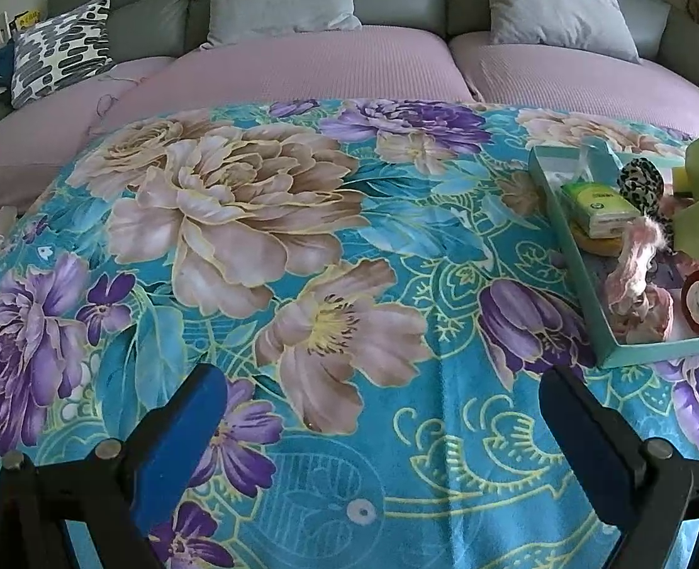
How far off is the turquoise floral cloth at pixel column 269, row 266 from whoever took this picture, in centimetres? 29.9 centimetres
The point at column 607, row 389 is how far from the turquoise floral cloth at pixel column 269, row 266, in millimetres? 260 millimetres
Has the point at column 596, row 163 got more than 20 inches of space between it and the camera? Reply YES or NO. NO
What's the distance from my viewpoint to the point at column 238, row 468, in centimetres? 19.5 centimetres
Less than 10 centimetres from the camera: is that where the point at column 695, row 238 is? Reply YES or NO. NO
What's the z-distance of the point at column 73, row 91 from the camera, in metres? 0.768 metres
